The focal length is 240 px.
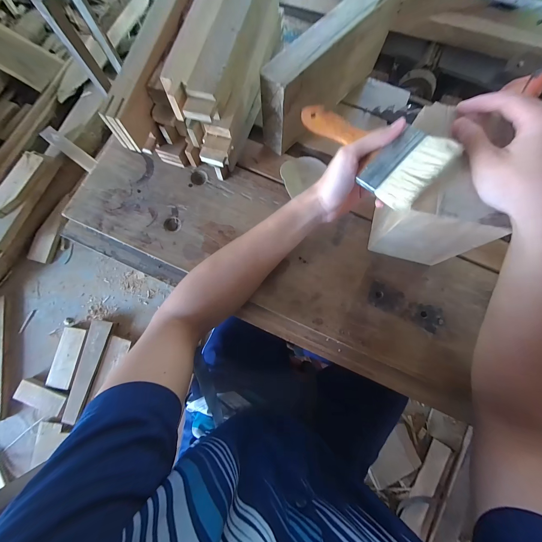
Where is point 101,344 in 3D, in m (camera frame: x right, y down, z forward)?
(-0.859, 0.370, 1.194)

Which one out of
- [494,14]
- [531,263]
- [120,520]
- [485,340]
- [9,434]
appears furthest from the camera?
[9,434]

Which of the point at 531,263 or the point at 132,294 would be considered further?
the point at 132,294

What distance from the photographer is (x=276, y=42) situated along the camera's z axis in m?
0.424

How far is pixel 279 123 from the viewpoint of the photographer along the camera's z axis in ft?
1.160

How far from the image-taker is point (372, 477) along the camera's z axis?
1073 mm

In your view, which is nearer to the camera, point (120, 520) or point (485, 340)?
point (120, 520)

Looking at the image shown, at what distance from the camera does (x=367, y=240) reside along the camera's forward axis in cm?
38.5

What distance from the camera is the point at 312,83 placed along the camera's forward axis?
32.5 cm

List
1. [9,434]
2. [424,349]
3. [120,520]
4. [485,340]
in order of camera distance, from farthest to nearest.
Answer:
[9,434], [424,349], [485,340], [120,520]

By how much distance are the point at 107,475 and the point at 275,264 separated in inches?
10.28

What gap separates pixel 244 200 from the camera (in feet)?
1.322

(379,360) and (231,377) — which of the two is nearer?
(379,360)

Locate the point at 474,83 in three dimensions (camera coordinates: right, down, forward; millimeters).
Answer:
(490, -452, 568)

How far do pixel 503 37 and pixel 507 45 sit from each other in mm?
19

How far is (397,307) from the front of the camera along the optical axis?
36.5 centimetres

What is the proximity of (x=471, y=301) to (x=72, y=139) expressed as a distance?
1970 mm

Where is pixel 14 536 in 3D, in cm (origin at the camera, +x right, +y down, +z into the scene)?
(-14.0, 14.4, 12.8)

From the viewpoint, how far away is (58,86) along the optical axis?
1.433 meters

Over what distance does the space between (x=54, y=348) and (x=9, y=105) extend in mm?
1449

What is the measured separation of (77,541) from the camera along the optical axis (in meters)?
0.132

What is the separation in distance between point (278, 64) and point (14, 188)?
5.050ft

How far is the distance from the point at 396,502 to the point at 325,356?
4.040 feet
